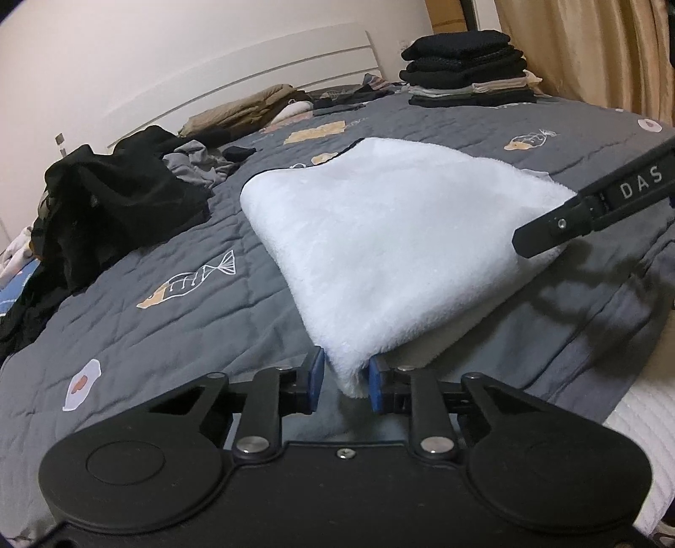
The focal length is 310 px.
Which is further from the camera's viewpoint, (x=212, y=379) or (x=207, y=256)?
(x=207, y=256)

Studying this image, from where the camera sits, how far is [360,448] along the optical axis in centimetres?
6.1

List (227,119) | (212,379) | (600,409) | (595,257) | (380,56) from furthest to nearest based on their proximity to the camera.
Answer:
(380,56) > (227,119) > (595,257) > (600,409) > (212,379)

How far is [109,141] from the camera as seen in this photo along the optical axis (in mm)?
1323

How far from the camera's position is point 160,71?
1.268m

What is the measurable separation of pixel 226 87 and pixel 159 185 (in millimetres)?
1374

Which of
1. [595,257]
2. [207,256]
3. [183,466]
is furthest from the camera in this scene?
[207,256]

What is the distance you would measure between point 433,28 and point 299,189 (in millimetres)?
2147

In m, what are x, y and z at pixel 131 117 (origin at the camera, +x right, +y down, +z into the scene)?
(-1.221, -0.909, 1.314)

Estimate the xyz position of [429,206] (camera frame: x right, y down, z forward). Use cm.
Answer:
(5.8, -4.9, 20.8)

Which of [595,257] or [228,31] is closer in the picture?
[595,257]

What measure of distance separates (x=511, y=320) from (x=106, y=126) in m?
2.065

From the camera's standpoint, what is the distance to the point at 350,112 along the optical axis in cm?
106.7

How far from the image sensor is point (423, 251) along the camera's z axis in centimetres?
17.9

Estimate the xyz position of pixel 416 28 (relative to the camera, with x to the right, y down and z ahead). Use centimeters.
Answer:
(48.5, -170.8, 162.5)

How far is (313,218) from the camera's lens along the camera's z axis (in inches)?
8.80

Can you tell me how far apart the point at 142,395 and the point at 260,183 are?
9.69 inches

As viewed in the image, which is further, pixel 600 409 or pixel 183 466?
pixel 600 409

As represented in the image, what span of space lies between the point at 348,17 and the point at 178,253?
1.933m

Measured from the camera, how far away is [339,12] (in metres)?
1.441

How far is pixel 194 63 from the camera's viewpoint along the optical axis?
4.345 feet

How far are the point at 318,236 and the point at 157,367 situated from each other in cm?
17.5

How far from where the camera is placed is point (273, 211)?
259mm
